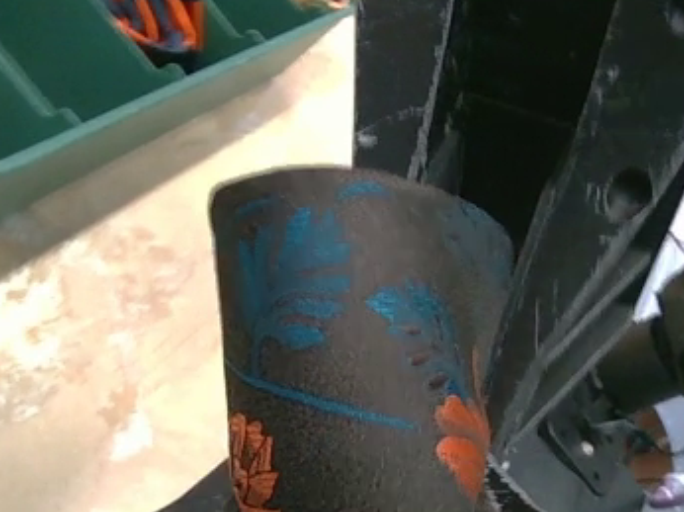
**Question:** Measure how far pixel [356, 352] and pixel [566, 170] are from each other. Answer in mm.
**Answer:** 66 mm

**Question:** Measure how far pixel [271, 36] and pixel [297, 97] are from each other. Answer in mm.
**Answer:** 78 mm

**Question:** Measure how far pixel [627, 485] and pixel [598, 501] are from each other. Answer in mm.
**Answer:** 44 mm

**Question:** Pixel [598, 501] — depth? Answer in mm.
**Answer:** 500 mm

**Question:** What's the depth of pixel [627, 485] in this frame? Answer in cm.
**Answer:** 53.0 cm

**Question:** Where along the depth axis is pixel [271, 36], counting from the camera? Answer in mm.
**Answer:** 423 mm

